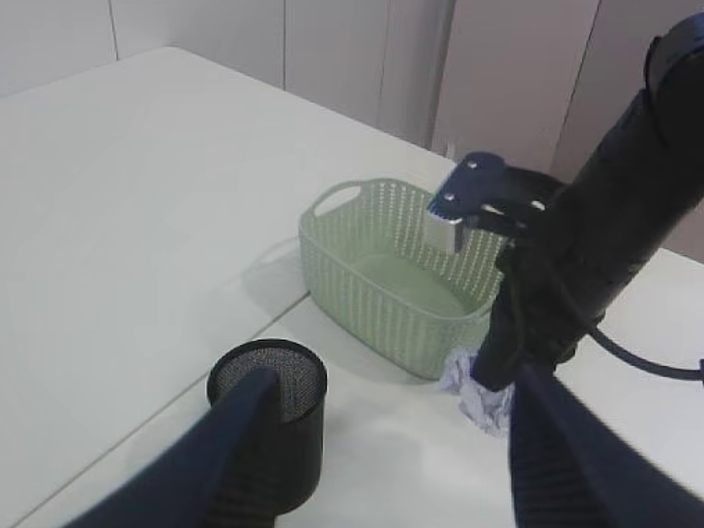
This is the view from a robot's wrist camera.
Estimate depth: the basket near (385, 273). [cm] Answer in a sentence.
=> Relative to the camera, the basket near (385, 273) sits at a depth of 74.0cm.
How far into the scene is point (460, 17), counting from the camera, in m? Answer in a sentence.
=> The camera is separated from point (460, 17) by 1.903m.
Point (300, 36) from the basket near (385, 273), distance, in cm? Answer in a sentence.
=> The actual distance between point (300, 36) and the basket near (385, 273) is close to 88.3cm.
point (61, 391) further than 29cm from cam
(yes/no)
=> Yes.
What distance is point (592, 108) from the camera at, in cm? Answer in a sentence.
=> Point (592, 108) appears at a camera distance of 193.8cm.
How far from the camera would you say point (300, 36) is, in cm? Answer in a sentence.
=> In camera coordinates, point (300, 36) has a depth of 145.4cm.
